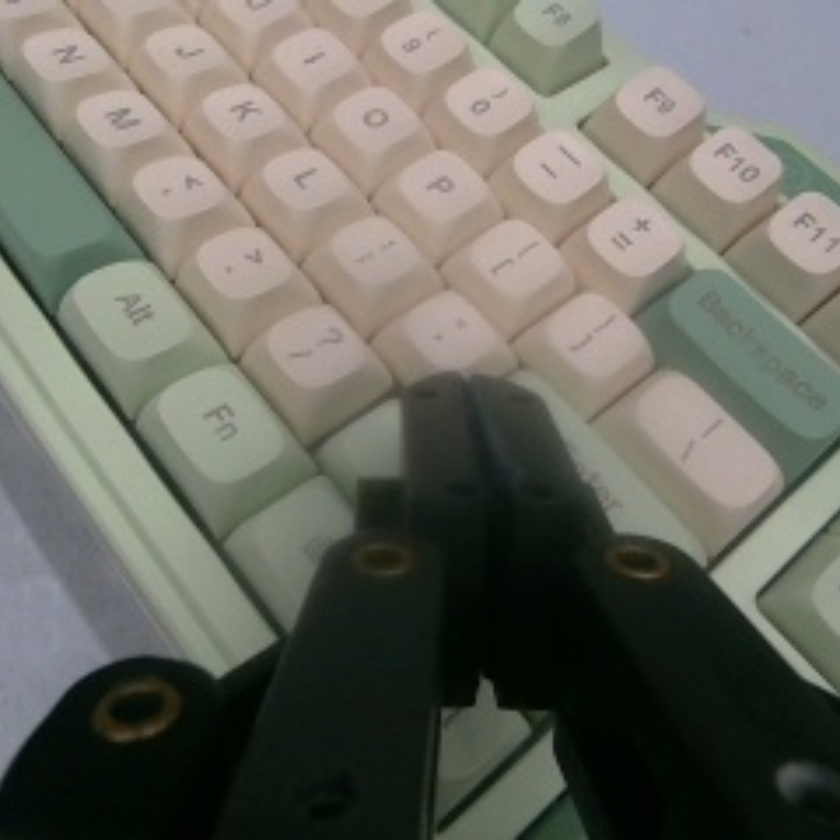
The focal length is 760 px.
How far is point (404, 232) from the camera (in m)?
0.132
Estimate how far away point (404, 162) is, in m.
0.137
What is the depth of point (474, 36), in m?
0.157
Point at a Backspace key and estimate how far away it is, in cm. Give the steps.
Pixel: (761, 362)
Opposite edges: (670, 290), (830, 446)
Size in the image = sqrt((830 - 670)^2 + (446 - 290)^2) = 223 px
Real size: about 3.5 cm
Distance from the camera = focal length * real size / size in the image = 760 * 3.5 / 223 = 11.9 cm
